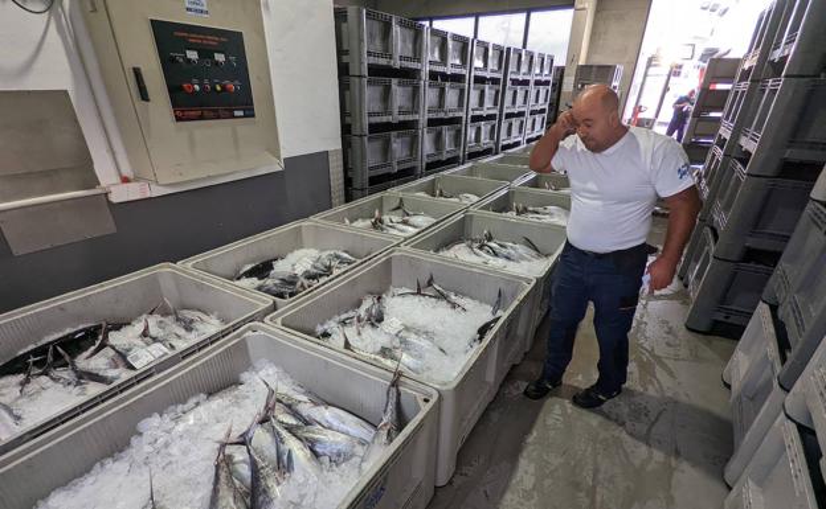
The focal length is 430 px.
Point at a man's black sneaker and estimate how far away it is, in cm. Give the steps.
Position in the image: (592, 397)
Edge pixels: (571, 401), (621, 391)
Apparent span = √((621 - 571)² + (401 - 391)²) = 51 px
True span ≈ 29.5 cm
Distance from the camera = focal length × true span / apparent span = 430 × 29.5 / 51 = 248.7 cm
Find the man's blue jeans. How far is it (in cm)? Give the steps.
Position in the image: (608, 310)
Edge pixels: (597, 389), (604, 255)
Apparent span = √((604 - 597)² + (389 - 255)²) = 134 px
True span ≈ 70.1 cm
Distance from the camera = focal length × true span / apparent span = 430 × 70.1 / 134 = 224.9 cm
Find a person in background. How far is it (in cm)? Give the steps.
Position in the image: (609, 233)
Edge pixels: (588, 407), (614, 93)
Apparent span = √((614 - 588)² + (407 - 93)²) = 315 px
True span ≈ 153.7 cm
Distance from the camera = focal length × true span / apparent span = 430 × 153.7 / 315 = 209.8 cm
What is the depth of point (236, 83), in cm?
250.4
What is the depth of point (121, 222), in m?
2.33
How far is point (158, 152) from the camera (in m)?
2.26
